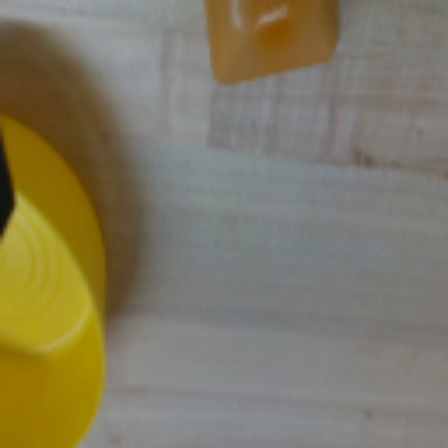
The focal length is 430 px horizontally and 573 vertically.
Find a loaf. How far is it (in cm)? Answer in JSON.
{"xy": [271, 36], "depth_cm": 14.4}
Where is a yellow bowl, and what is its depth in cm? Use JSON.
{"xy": [43, 281], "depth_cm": 20.6}
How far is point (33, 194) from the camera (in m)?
0.156
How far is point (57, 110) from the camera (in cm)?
17.4
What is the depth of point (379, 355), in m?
0.222
